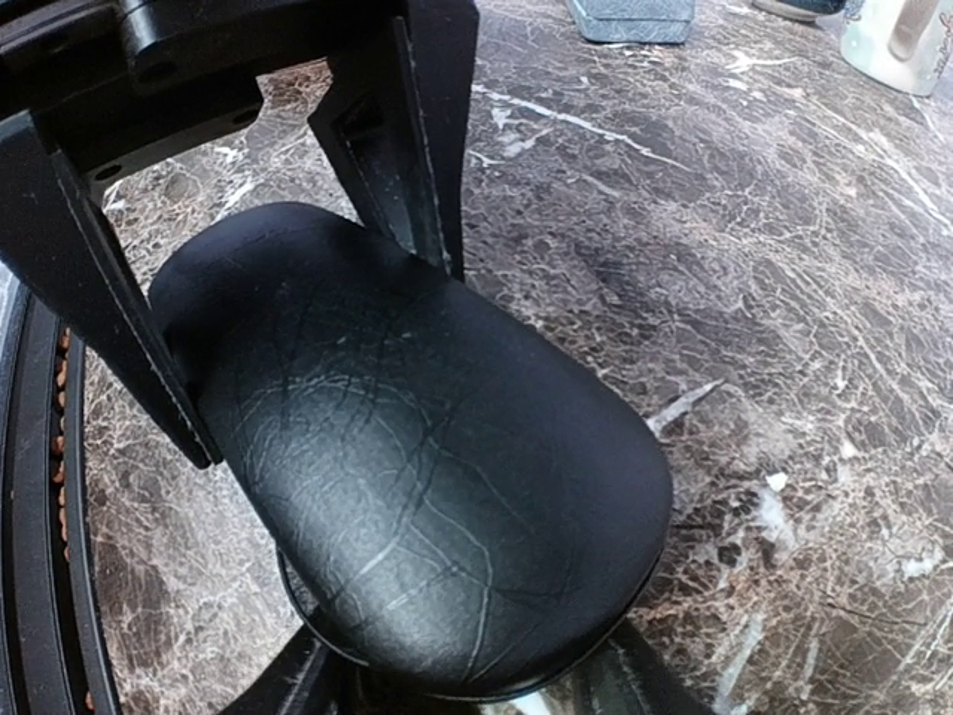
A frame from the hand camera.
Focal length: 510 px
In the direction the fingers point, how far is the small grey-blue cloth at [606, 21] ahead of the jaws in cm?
23.7 cm along the approach axis.
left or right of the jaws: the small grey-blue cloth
I'm going with right.
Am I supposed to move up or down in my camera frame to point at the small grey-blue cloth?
Nudge it up.
